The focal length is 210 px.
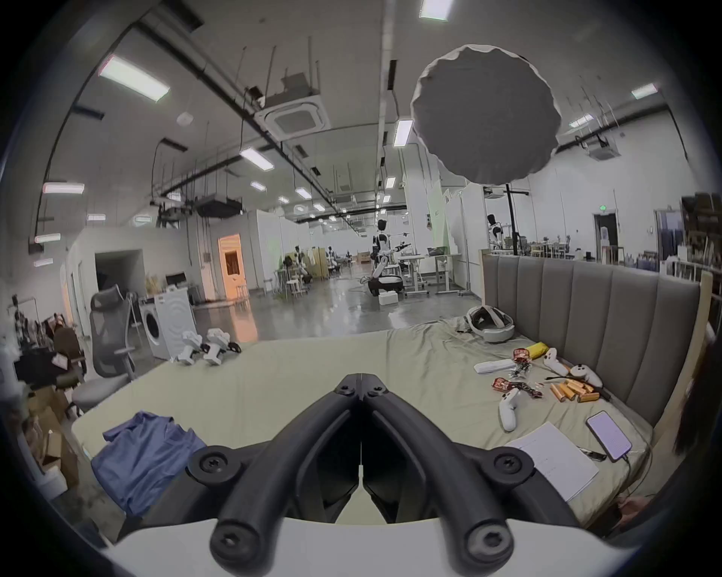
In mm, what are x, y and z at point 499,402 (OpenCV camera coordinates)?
(400, 327, 475)

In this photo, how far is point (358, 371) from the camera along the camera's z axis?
798 mm

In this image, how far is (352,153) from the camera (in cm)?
683.7

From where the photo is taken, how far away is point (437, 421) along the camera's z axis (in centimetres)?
47.2

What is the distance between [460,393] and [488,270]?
78.2 centimetres

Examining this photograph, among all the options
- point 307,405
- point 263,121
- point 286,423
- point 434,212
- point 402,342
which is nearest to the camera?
point 286,423

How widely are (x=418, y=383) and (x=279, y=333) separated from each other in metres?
2.781

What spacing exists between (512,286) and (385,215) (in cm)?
707.5

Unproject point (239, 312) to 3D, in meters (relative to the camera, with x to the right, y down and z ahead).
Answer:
(-2.897, 0.568, 4.580)

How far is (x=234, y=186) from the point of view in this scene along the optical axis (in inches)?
252.41

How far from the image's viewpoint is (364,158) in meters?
7.080

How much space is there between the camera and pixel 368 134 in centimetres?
605.7

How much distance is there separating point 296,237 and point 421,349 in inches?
297.77

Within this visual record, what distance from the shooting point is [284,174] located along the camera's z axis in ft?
22.491

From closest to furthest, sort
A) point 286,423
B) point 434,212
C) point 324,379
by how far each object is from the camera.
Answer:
1. point 286,423
2. point 324,379
3. point 434,212

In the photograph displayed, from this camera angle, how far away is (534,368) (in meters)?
0.558

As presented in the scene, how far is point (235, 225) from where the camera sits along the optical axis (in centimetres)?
675.1

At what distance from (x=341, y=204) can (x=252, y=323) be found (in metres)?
5.884

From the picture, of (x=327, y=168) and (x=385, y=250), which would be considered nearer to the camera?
(x=385, y=250)

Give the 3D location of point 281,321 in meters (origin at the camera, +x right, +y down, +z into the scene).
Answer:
(-1.411, 0.576, 3.610)

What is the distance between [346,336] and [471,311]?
27.50 inches

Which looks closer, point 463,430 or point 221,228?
point 463,430
